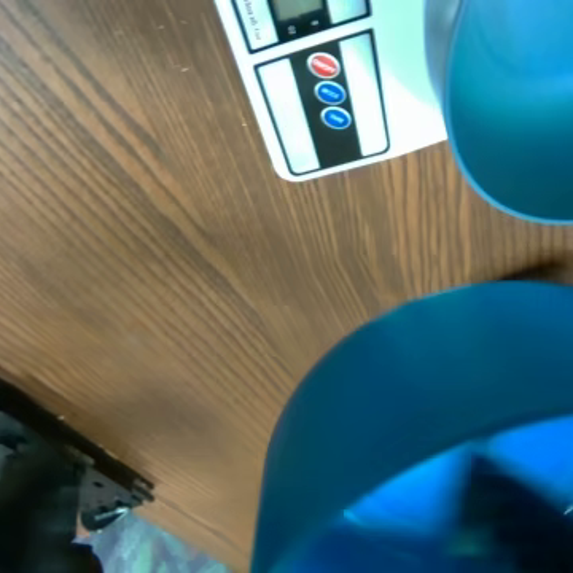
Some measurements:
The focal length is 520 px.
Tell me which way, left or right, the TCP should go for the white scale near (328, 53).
It's right for the white scale near (328, 53).
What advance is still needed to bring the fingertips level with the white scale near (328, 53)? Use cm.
Around 18.8 centimetres to go.
